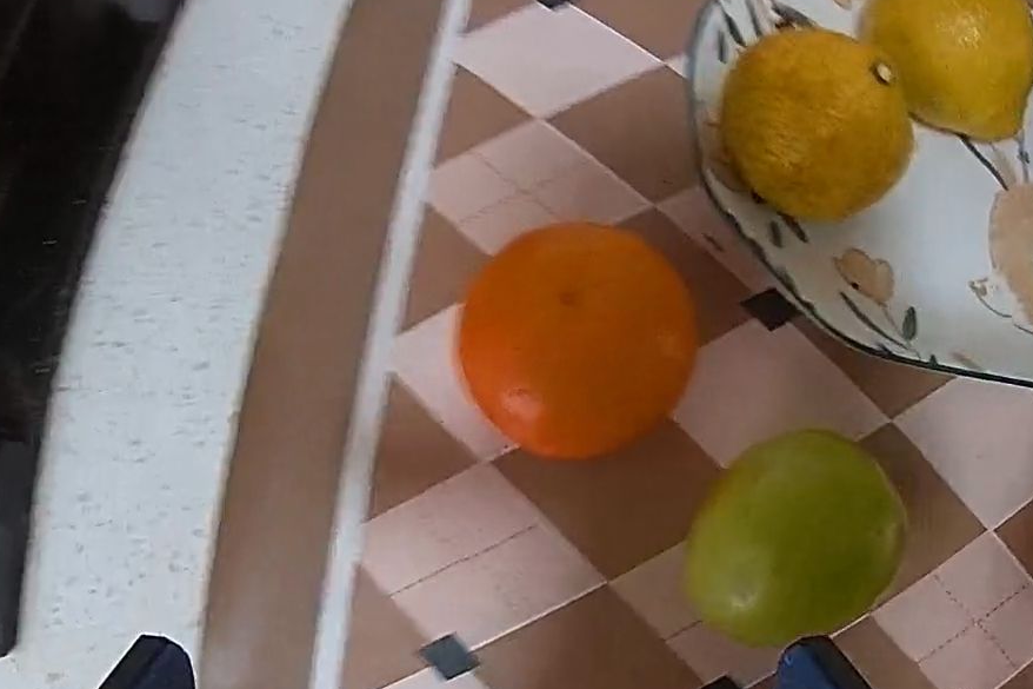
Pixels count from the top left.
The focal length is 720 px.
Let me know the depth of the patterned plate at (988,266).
190 mm.
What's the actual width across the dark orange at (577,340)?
60 mm.
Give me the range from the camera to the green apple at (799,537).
153 mm.
